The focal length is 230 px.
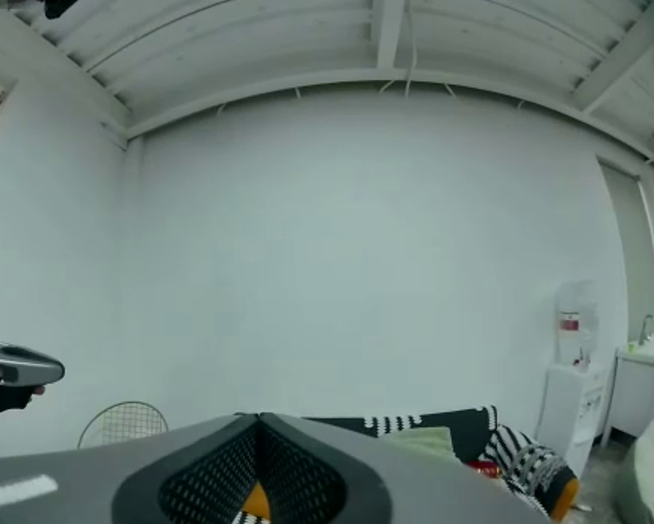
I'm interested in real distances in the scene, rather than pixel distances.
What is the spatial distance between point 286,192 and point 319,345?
0.977 meters

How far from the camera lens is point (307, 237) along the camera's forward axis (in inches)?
55.52

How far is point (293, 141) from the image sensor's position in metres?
1.556

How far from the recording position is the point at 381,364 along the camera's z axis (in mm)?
1262

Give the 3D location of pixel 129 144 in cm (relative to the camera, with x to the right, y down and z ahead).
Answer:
(-168.4, -120.4, 152.5)

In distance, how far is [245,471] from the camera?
7.1cm

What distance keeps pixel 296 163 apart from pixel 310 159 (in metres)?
0.094

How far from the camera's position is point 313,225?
4.676ft

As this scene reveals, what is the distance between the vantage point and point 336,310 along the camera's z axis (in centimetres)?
132.3

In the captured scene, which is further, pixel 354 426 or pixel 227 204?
pixel 227 204

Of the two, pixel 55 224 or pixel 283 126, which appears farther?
pixel 283 126

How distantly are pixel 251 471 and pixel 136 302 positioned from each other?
1829mm

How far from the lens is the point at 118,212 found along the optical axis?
137.2cm

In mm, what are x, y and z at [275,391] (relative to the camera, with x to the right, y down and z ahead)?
(-281, 785, 1209)

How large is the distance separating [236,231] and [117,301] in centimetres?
108.7

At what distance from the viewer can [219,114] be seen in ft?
5.367

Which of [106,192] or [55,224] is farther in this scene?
[106,192]
